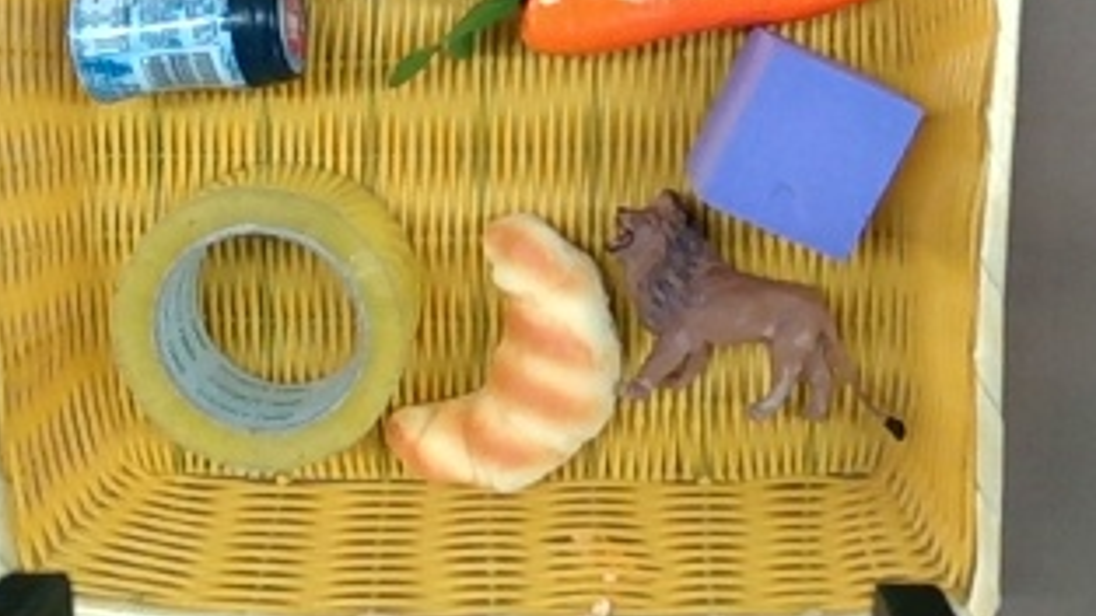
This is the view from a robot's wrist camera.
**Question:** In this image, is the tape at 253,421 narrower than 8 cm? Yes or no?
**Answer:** no

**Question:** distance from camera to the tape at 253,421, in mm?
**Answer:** 526

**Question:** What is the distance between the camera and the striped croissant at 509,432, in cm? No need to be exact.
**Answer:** 53

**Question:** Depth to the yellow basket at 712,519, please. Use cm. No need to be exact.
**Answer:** 55

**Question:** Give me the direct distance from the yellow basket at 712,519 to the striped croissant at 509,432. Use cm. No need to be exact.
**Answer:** 9

